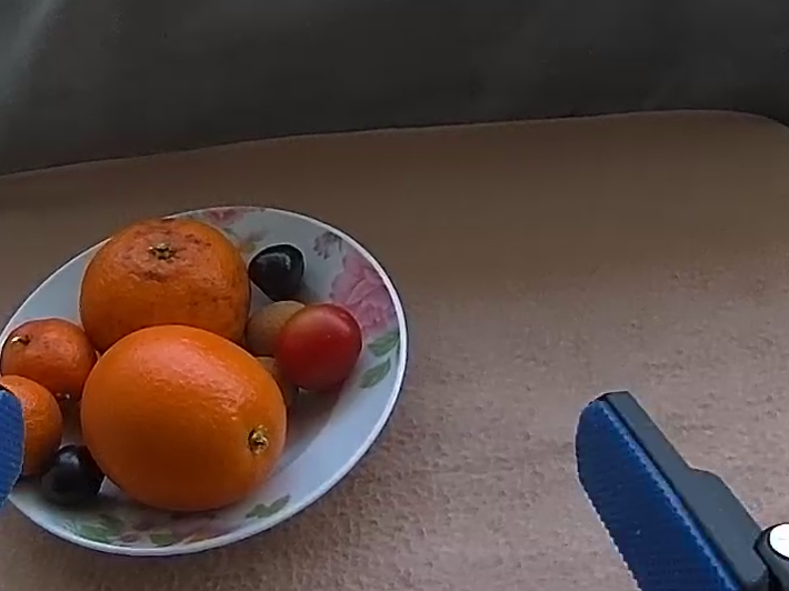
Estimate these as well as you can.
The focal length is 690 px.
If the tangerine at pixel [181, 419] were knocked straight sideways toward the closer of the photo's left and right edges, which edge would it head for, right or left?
left
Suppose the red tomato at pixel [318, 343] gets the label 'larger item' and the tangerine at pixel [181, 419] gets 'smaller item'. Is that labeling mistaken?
yes
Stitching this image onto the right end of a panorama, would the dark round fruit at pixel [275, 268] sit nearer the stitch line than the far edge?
yes
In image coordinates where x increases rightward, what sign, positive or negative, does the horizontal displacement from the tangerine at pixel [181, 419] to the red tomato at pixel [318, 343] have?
positive
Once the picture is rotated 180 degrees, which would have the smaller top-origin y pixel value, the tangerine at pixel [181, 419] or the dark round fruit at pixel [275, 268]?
the tangerine
